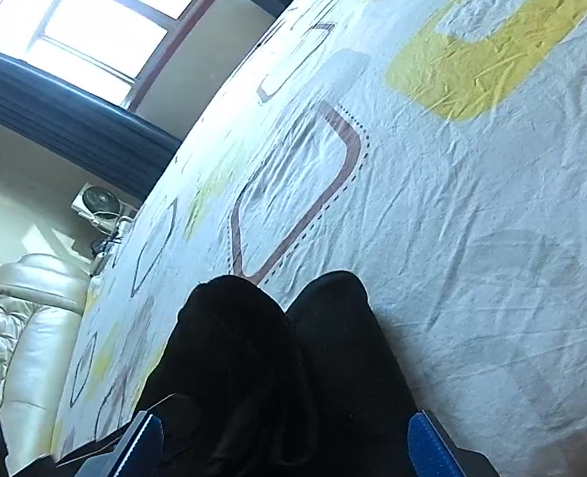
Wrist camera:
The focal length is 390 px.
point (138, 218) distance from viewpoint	1.65 meters
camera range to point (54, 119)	2.57 meters
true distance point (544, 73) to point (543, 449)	0.23 meters
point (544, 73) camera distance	0.21 meters
